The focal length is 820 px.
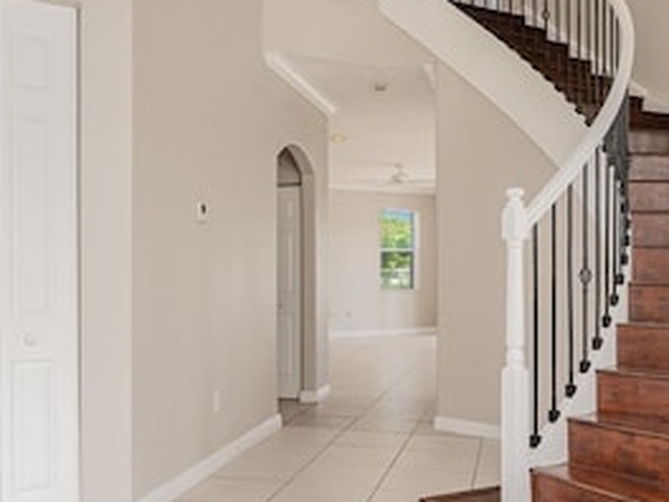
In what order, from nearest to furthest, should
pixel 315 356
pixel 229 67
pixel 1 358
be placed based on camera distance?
1. pixel 1 358
2. pixel 229 67
3. pixel 315 356

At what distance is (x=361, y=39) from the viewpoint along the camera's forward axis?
559 cm

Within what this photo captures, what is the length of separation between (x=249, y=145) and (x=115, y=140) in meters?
1.66

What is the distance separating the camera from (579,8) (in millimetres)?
6193

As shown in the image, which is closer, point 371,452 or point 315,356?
point 371,452

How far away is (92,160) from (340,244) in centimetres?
972

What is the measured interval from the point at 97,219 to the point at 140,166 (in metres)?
0.35

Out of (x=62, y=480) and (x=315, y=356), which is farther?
(x=315, y=356)

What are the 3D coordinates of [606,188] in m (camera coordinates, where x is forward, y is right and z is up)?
(4.54, 1.47, 0.33)

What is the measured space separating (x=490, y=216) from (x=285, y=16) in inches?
76.3

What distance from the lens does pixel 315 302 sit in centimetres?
740

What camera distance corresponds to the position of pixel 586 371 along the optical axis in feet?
11.9

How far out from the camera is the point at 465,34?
224 inches

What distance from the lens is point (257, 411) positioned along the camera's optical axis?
223 inches

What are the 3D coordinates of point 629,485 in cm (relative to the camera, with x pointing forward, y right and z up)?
(312, 110, -88)

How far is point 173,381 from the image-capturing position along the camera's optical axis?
4317 millimetres

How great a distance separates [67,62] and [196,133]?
39.0 inches

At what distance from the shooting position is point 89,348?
3725 mm

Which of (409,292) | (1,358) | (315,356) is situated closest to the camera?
(1,358)

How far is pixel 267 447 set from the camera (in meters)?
5.49

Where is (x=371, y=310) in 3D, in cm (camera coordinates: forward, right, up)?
(1379, 59, -100)

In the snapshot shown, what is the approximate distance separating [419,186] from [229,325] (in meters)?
9.05

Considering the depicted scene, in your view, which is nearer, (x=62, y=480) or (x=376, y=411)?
(x=62, y=480)
